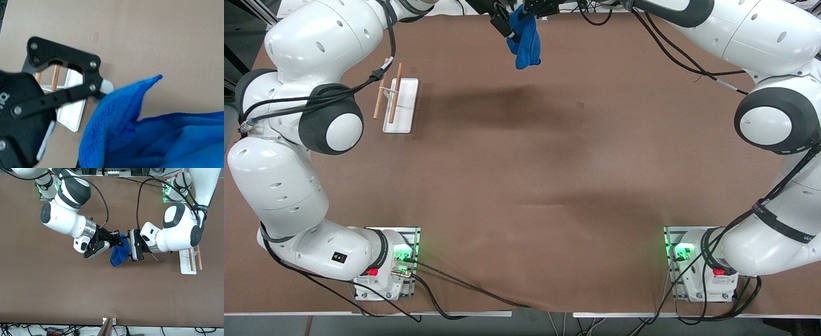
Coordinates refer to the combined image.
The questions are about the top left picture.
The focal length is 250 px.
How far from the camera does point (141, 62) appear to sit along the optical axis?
0.603 metres

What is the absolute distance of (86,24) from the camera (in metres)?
0.759

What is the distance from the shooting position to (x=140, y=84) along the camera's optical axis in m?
0.168

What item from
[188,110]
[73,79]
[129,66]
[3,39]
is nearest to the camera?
[188,110]

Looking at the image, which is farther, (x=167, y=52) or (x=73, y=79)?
(x=73, y=79)

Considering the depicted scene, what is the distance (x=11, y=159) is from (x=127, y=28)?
52.4 cm

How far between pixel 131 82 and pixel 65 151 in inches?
13.23

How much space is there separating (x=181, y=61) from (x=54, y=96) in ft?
1.293

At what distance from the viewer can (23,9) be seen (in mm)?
1063

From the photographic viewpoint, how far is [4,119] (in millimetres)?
178

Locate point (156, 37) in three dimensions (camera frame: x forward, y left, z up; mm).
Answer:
(580, -106, 110)

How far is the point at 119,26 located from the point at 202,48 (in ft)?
0.804

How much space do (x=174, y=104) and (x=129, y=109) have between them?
1.308 ft

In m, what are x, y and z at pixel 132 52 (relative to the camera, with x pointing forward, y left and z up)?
(0.626, -0.052, 0.081)

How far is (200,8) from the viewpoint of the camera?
0.511 meters

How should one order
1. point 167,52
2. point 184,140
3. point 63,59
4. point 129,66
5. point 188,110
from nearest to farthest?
point 184,140 → point 63,59 → point 188,110 → point 167,52 → point 129,66

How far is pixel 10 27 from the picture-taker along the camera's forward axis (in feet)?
3.724

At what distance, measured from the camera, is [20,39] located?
105.4cm

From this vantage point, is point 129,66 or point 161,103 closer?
point 161,103

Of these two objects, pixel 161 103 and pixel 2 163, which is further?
pixel 161 103

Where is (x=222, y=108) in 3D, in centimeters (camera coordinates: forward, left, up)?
(46.6, -20.9, -4.6)

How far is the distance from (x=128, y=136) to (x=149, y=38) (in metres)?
0.454

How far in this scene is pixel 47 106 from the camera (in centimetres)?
18.8
